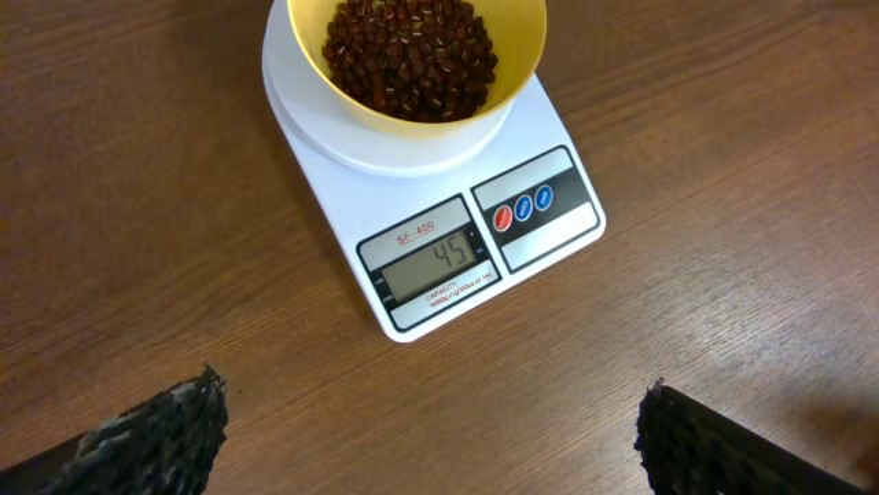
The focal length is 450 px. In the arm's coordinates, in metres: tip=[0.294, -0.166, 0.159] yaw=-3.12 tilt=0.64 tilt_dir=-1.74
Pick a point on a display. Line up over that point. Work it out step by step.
Display: at (447, 256)
Spot straight below the gripper: (397, 356)
Error right in the image ~ 0.025 m
Error up in the image ~ 0.056 m
Image right, in the arm's axes = (cos(yaw), sin(yaw)) = (cos(-3.12), sin(-3.12)) = (-1.000, -0.022)
Image up, in the arm's axes = (-sin(yaw), cos(yaw)) = (0.022, -1.000)
Move = error right * image right + error up * image up = 0.025 * (-1.000, -0.022) + 0.056 * (0.022, -1.000) = (-0.024, -0.057) m
Goal = tip + move = (0.294, -0.166) + (-0.024, -0.057) = (0.270, -0.223) m
Length of the move = sqrt((-0.024)**2 + (-0.057)**2) = 0.062 m
Lined up to begin with (within 0.02 m)? 0.062 >= 0.02, so no
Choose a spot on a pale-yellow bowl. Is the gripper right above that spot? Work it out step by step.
Pale-yellow bowl: at (523, 28)
Spot straight below the gripper: (397, 356)
Error right in the image ~ 0.057 m
Error up in the image ~ 0.167 m
Image right, in the arm's axes = (cos(yaw), sin(yaw)) = (cos(-3.12), sin(-3.12)) = (-1.000, -0.022)
Image up, in the arm's axes = (-sin(yaw), cos(yaw)) = (0.022, -1.000)
Move = error right * image right + error up * image up = 0.057 * (-1.000, -0.022) + 0.167 * (0.022, -1.000) = (-0.053, -0.168) m
Goal = tip + move = (0.294, -0.166) + (-0.053, -0.168) = (0.241, -0.334) m
Length of the move = sqrt((-0.053)**2 + (-0.168)**2) = 0.176 m
Lined up (within 0.02 m)? 0.176 >= 0.02, so no
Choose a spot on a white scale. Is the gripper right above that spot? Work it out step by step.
White scale: at (462, 208)
Spot straight below the gripper: (397, 356)
Error right in the image ~ 0.034 m
Error up in the image ~ 0.084 m
Image right, in the arm's axes = (cos(yaw), sin(yaw)) = (cos(-3.12), sin(-3.12)) = (-1.000, -0.022)
Image up, in the arm's axes = (-sin(yaw), cos(yaw)) = (0.022, -1.000)
Move = error right * image right + error up * image up = 0.034 * (-1.000, -0.022) + 0.084 * (0.022, -1.000) = (-0.032, -0.085) m
Goal = tip + move = (0.294, -0.166) + (-0.032, -0.085) = (0.262, -0.251) m
Length of the move = sqrt((-0.032)**2 + (-0.085)**2) = 0.091 m
Lined up (within 0.02 m)? 0.091 >= 0.02, so no
